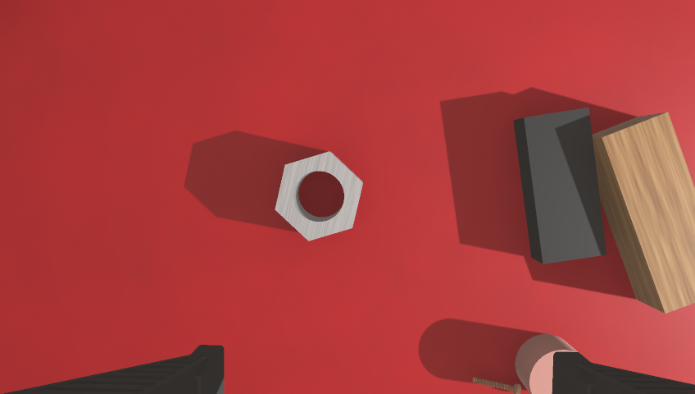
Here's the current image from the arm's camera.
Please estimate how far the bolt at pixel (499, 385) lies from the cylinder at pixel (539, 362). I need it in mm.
30 millimetres
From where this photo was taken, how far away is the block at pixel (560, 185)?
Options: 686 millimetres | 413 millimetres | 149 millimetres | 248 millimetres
248 millimetres
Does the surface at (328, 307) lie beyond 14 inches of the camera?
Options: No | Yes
No
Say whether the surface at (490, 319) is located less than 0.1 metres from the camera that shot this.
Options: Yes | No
No
